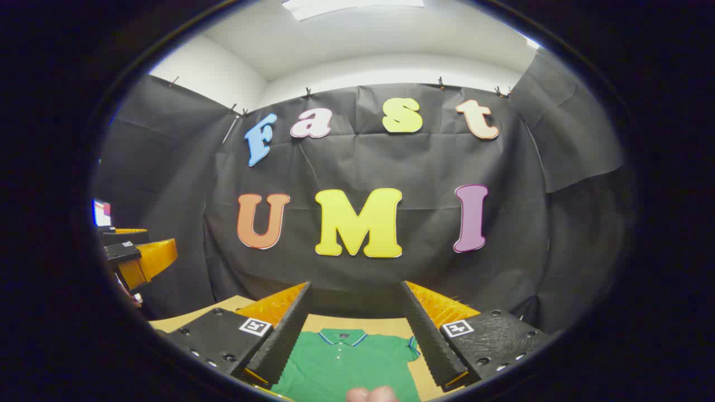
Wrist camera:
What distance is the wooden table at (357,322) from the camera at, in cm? 62.3 centimetres
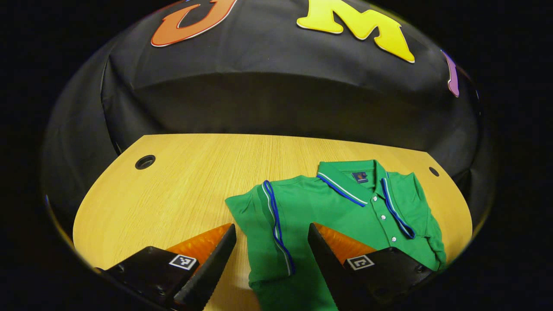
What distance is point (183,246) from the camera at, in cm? 6.2 centimetres
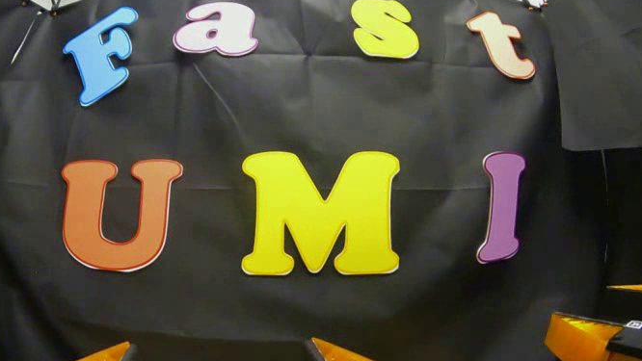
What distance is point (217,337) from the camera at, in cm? 53.6 centimetres
